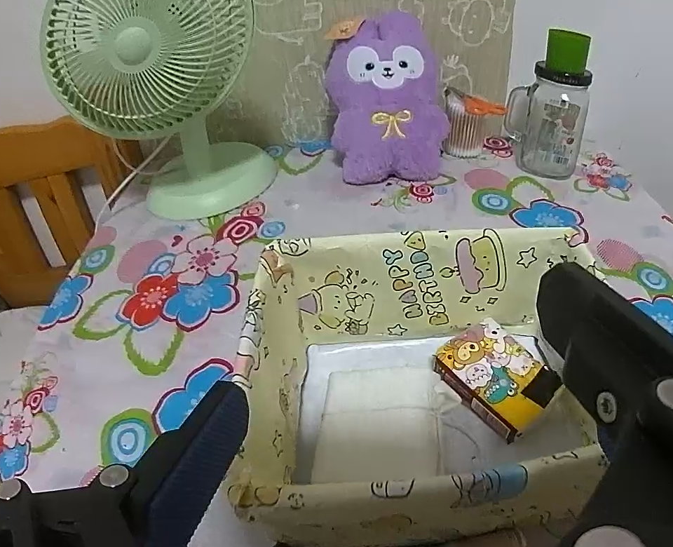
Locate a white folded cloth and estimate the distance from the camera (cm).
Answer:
(381,423), 22.9 cm

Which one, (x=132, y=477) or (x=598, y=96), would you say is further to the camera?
(x=598, y=96)

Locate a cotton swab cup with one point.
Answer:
(465, 125)

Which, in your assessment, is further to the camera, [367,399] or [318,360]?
[318,360]

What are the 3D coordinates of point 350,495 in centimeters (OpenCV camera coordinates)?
(0.2, 7.9, 13.9)

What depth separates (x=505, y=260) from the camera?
0.253 metres

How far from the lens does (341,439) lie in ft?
0.747

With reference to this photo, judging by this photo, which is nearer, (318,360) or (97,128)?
(318,360)

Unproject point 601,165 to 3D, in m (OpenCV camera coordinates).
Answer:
(0.370, -0.155, 0.512)

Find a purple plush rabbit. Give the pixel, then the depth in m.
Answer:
(388,104), 0.457 m

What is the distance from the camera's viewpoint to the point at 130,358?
0.327m

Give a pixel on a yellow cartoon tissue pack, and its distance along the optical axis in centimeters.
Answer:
[496,377], 24.0 centimeters

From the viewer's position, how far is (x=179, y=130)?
0.408 meters

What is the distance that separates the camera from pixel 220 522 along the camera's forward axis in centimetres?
22.3

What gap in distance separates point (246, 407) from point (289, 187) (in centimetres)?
42.1

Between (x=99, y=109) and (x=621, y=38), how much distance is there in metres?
0.695

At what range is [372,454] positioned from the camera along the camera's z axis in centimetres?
21.5

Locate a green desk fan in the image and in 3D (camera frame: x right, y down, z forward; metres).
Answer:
[149,55], at (-0.173, -0.185, 0.319)

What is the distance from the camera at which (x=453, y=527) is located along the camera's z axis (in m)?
0.164

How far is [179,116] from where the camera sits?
38.9 centimetres

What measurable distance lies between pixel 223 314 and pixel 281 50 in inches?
14.73

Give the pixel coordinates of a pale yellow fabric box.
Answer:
[416, 503]

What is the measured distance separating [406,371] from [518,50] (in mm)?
502
